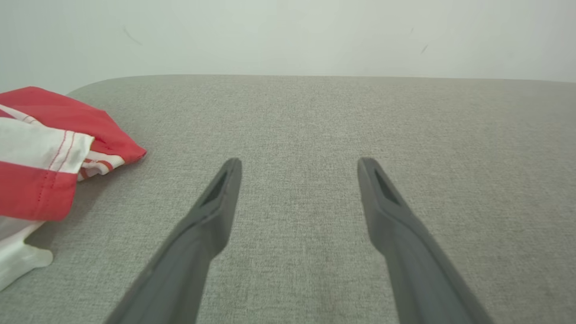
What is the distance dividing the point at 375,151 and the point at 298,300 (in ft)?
0.495

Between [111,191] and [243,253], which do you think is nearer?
[243,253]

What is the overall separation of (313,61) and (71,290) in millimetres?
564

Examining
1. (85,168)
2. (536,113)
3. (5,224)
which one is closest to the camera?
(5,224)

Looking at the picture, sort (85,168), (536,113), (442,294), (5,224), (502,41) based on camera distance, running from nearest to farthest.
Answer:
(442,294) → (5,224) → (85,168) → (536,113) → (502,41)

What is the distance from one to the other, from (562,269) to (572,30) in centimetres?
64.6

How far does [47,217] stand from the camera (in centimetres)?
18.7

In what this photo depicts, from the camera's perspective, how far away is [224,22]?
583mm

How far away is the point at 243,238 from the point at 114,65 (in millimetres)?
631

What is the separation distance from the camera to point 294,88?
38.4 centimetres

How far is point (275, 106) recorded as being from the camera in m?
0.339

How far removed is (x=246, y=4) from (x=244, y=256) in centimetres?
52.8

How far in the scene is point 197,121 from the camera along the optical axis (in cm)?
31.6

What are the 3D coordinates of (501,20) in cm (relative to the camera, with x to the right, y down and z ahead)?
(42.5, -28.3, 54.5)

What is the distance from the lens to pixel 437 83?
40.4 cm

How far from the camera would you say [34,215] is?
18.1cm

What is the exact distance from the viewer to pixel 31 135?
18.6cm

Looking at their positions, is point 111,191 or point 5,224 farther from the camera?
point 111,191

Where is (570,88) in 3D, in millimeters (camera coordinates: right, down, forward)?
(411, -107, 391)

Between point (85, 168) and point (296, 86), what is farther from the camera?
point (296, 86)

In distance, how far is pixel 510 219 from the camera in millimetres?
204

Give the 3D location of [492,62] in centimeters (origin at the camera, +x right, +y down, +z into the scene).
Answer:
(44.0, -21.4, 59.3)

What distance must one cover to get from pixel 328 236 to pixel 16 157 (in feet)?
0.676
